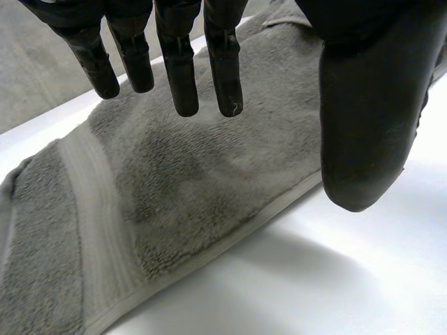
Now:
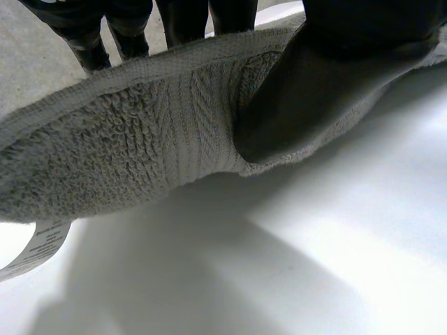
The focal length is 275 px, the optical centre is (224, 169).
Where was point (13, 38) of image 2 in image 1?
out of view
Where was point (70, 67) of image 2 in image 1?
[23, 93]
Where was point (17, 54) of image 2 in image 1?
out of view
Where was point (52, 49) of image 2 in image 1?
[0, 76]
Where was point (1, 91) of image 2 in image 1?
out of view
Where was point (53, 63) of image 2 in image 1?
[2, 90]
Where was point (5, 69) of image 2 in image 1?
out of view
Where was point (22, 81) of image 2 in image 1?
out of view
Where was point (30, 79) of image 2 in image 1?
out of view
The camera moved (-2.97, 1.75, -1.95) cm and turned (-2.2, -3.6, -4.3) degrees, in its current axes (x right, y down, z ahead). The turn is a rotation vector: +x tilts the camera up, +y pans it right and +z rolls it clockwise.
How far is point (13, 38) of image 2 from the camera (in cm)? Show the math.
Same point in image 1: out of view, so can't triangulate
Depth by eye ≈ 54.7 cm
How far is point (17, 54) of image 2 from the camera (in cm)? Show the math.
Same point in image 1: out of view, so can't triangulate
Depth by eye ≈ 55.8 cm
